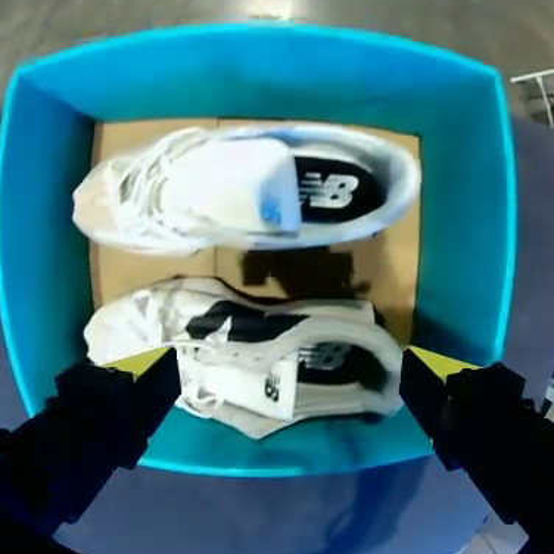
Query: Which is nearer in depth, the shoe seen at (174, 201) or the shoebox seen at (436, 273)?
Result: shoe
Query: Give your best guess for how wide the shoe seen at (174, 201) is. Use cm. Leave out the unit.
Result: 7.9
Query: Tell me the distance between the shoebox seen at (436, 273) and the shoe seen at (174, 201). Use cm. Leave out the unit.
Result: 24.1
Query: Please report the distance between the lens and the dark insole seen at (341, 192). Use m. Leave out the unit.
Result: 0.257
